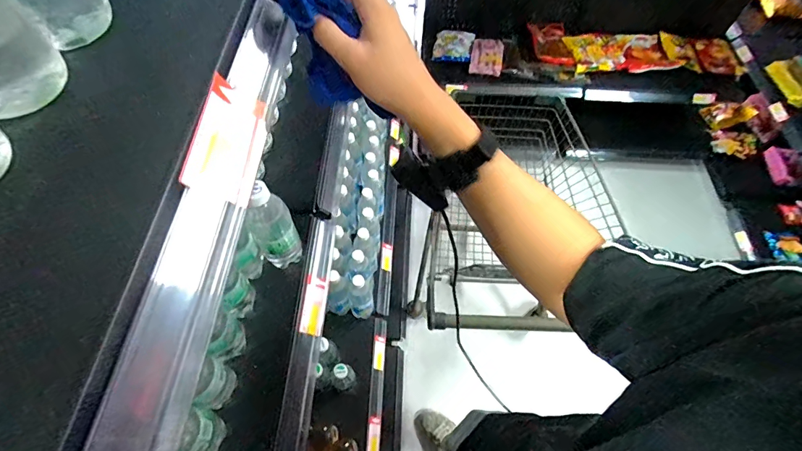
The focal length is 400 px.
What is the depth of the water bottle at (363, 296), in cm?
110.6
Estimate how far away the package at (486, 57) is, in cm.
178.0
